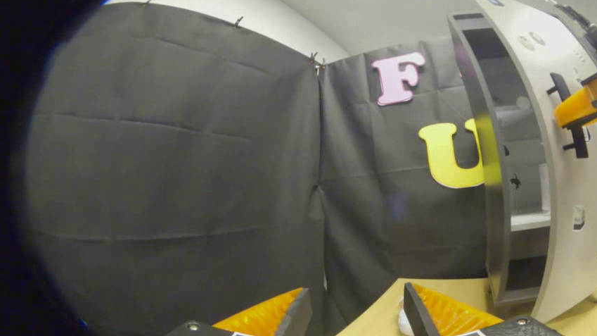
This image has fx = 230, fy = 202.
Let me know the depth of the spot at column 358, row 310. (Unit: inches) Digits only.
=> 38
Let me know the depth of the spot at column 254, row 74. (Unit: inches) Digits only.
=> 40
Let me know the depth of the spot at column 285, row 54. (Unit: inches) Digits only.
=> 48
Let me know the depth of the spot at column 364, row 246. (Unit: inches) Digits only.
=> 38
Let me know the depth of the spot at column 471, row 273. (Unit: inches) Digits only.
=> 25
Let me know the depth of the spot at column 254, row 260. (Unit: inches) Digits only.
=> 31
